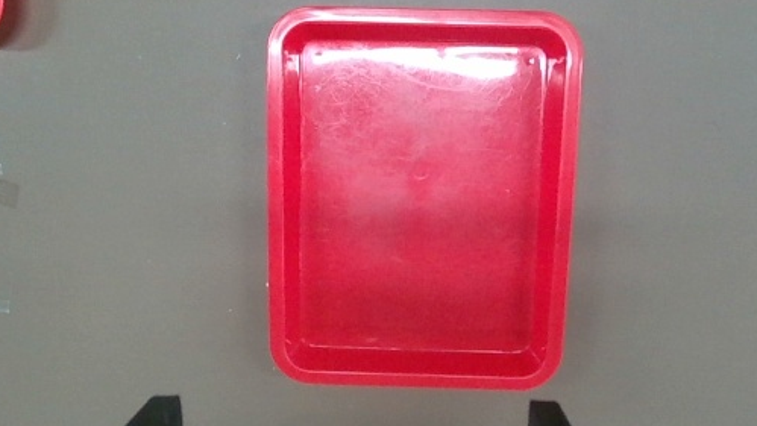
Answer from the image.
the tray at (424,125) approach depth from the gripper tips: 37.5 cm
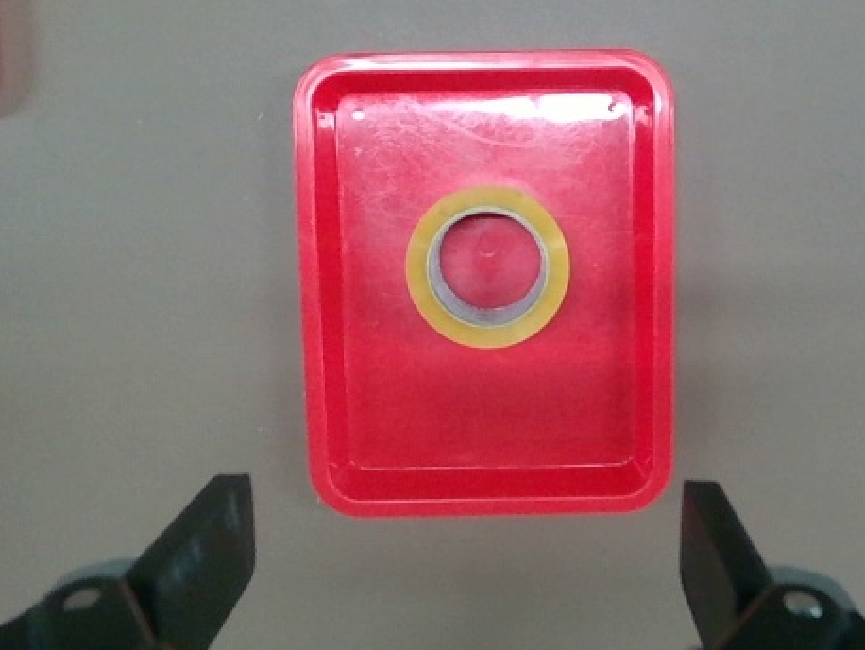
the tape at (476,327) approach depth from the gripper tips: 33.2 cm
